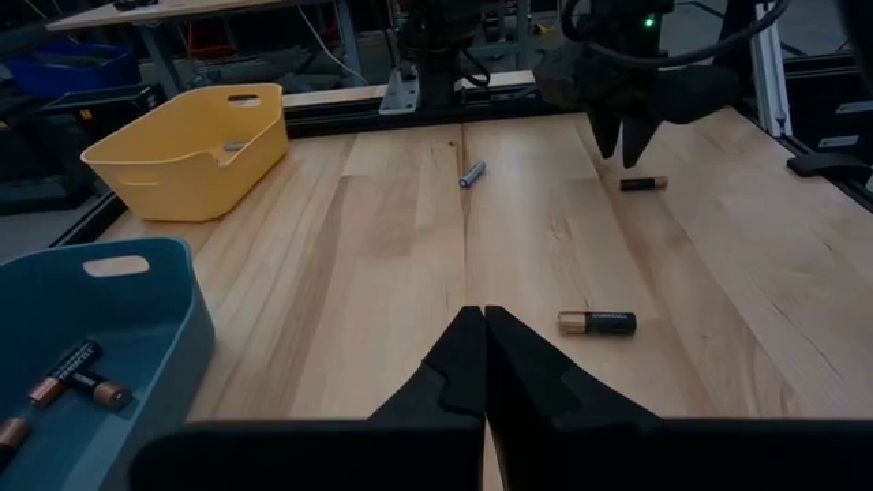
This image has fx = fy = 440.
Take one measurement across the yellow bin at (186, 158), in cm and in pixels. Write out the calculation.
Physical size ≈ 20.6 cm
Edge pixels: (123, 199), (281, 108)
Apparent size = √((281 - 123)² + (199 - 108)²) = 182 px
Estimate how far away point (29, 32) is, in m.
2.717
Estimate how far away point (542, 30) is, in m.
3.460
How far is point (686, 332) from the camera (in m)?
0.288
